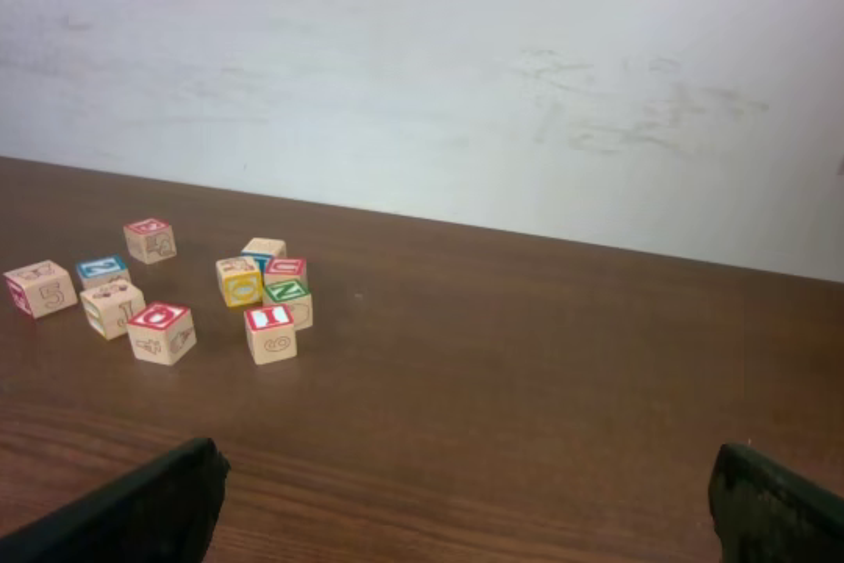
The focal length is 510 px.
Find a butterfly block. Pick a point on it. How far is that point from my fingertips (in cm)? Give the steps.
Where the fingertips would meet: pixel (463, 466), depth ≈ 9.5 cm
Butterfly block: pixel (39, 283), depth ≈ 37.7 cm
Forward = object depth - fingertip depth = 37.7 - 9.5 = 28.2 cm
Right of the fingertips ≈ -31.9 cm
Down from the fingertips ≈ -3.2 cm
Straight-line distance = √(forward² + right² + down²) = √(28.2² + (-31.9)² + (-3.2)²) = 42.7 cm
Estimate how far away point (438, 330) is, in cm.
42.9
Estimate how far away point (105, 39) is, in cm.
58.1
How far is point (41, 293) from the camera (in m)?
0.380
